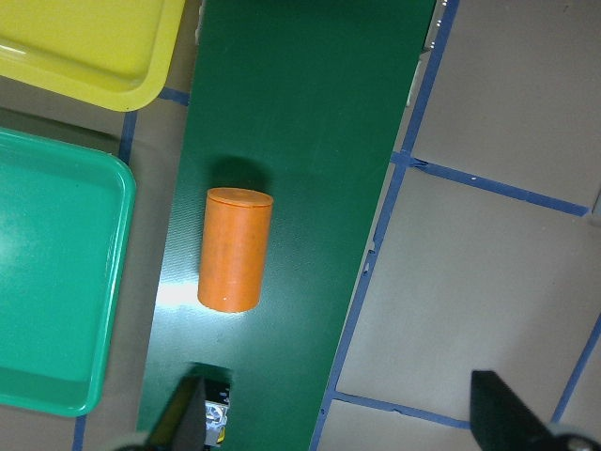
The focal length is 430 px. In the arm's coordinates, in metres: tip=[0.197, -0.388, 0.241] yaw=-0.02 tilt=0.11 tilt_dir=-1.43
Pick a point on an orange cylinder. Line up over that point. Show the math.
Orange cylinder: pixel (237, 213)
Going straight down, the gripper lands at: (314, 257)
Gap right in the picture ≈ -0.052 m
Gap up in the picture ≈ 0.042 m
Picture right, in the arm's axes = (cos(yaw), sin(yaw)) = (cos(-0.02), sin(-0.02)) = (1.000, -0.020)
Picture up, in the arm's axes = (-sin(yaw), cos(yaw)) = (0.020, 1.000)
Move = gap right × picture right + gap up × picture up = -0.052 × (1.000, -0.020) + 0.042 × (0.020, 1.000) = (-0.051, 0.043) m
Goal = tip + move = (0.197, -0.388) + (-0.051, 0.043) = (0.146, -0.345) m
Length of the move = √((-0.051)² + 0.043²) = 0.067 m
Lined up before the move (within 0.02 m)? 0.067 ≥ 0.02, so no
